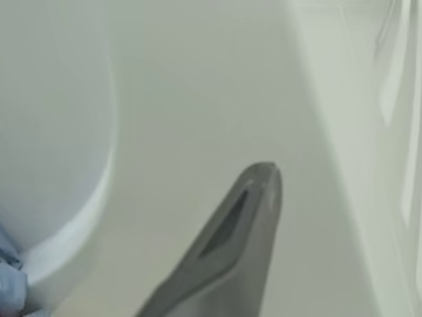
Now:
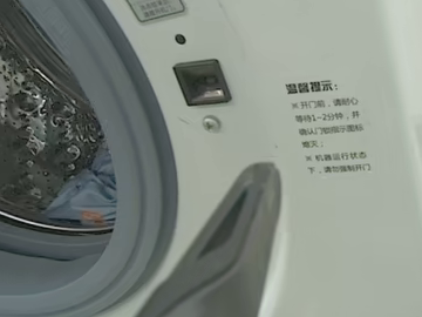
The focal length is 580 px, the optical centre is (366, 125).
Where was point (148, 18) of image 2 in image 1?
out of view
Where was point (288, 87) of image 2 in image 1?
out of view
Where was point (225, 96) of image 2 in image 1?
out of view
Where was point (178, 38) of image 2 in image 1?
out of view
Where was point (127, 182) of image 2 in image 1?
out of view
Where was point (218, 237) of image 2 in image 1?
on the gripper
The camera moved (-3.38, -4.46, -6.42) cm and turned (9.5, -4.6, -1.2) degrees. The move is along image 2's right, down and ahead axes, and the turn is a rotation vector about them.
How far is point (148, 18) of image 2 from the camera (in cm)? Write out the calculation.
Same point in image 1: out of view, so can't triangulate
Estimated depth ~ 23.5 cm
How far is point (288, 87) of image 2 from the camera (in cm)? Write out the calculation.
Same point in image 1: out of view, so can't triangulate
Estimated depth ~ 22.1 cm
